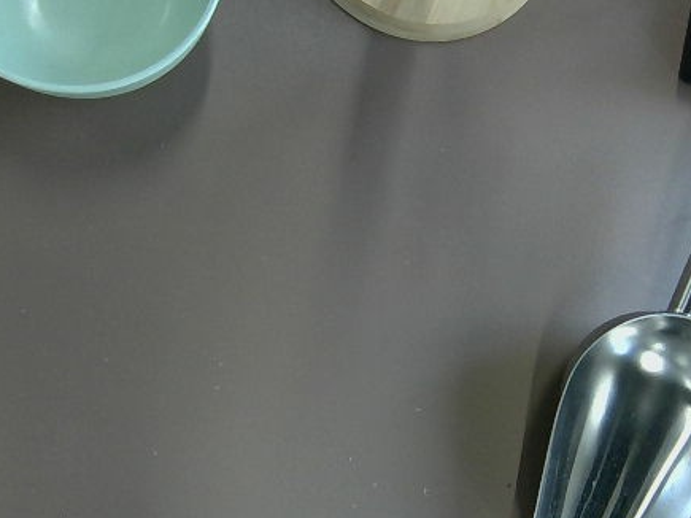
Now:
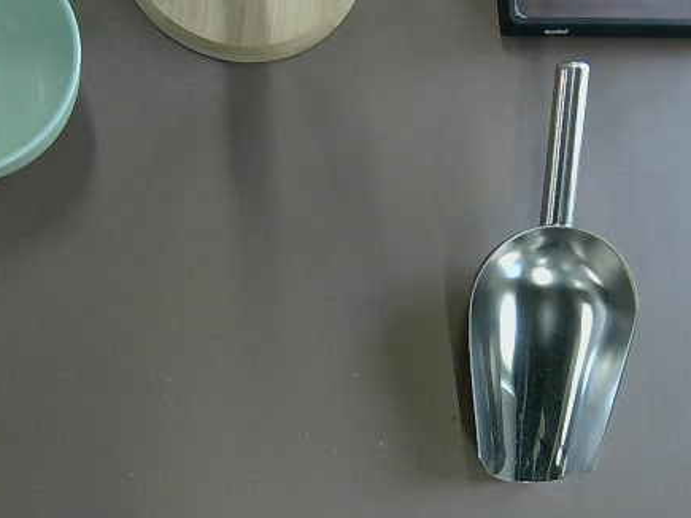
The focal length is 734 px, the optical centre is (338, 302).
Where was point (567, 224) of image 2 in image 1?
out of view
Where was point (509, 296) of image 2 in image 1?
[609, 373]
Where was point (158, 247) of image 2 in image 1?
[246, 215]
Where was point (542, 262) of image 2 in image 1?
[656, 348]
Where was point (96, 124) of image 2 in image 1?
[214, 62]
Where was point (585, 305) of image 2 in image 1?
[690, 409]
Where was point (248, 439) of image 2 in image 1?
[287, 448]
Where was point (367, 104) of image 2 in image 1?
[512, 117]
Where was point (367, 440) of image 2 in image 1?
[412, 483]
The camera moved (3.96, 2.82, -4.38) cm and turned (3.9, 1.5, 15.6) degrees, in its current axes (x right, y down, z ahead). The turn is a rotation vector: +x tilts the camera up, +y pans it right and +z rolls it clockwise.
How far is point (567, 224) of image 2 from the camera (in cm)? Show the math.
Same point in image 1: out of view, so can't triangulate
Depth by eye ~ 40.9 cm
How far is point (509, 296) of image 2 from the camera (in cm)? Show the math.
Same point in image 1: (609, 373)
Lens distortion: small
With the camera's turn undone = (609, 373) rotated by (-3.9, -1.5, -15.6) degrees = (605, 349)
Parallax in x = 605 - 509 = 96 px
Pixels from centre = 605 - 338 = 267 px
Depth = (focal length * move right - pixels from centre * move ahead) / parallax = (734 * 3.96 - 267 * (-4.38)) / 96 = (2906.64 - (-1169.46)) / 96 = 4076.1 / 96 = 42.5 cm
